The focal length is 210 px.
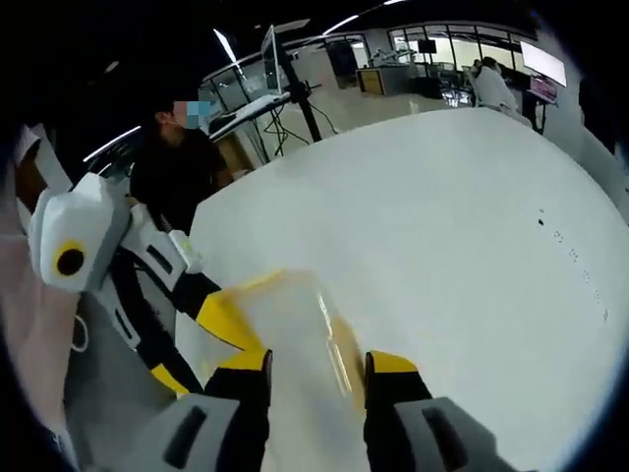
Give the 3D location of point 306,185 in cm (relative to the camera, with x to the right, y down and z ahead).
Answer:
(-1.7, -12.2, 37.1)

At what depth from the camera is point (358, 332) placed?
0.18 m

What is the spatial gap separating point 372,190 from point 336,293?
7.10 inches

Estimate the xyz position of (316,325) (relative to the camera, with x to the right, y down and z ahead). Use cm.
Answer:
(0.2, 7.7, 20.1)

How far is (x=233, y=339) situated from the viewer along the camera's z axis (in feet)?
0.34

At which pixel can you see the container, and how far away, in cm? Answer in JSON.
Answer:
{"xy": [290, 324], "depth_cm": 21.0}

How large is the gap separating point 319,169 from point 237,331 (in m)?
0.36

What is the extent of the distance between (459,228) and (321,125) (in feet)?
9.50

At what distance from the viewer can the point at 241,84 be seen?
3684 mm

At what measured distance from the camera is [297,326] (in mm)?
206

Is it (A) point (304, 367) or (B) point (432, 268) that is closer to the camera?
(A) point (304, 367)

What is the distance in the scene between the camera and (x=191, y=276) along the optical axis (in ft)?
0.35

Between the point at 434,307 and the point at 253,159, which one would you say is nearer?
the point at 434,307

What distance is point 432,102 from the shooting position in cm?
232.3

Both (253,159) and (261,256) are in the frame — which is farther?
(253,159)

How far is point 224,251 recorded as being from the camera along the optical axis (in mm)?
322

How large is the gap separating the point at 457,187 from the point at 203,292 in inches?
13.90

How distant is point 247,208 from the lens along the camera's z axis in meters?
0.38
